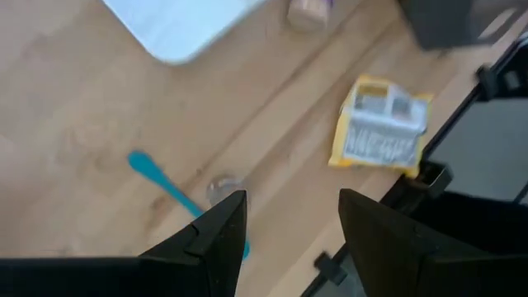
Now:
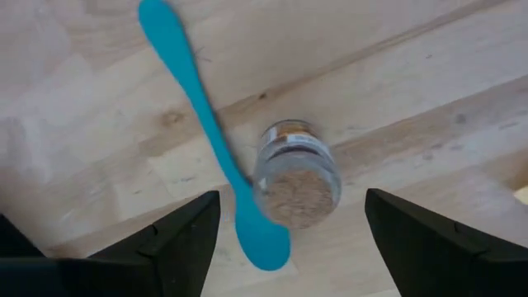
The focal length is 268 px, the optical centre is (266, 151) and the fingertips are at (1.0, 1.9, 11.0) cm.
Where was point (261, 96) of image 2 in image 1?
[198, 171]
